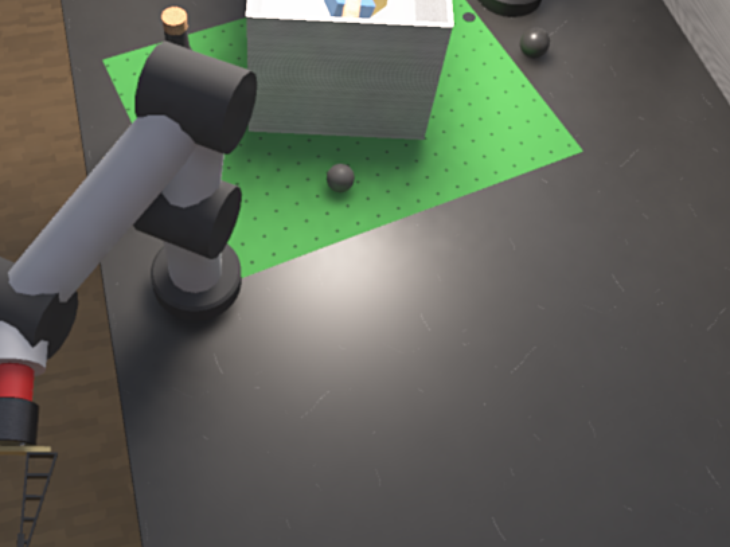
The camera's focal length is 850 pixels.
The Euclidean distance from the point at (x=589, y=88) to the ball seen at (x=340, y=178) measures forty-five centimetres.
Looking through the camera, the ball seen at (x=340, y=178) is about one hundred eighteen centimetres away.
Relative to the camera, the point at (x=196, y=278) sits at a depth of one hundred three centimetres.
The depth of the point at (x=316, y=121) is one hundred twenty-three centimetres.
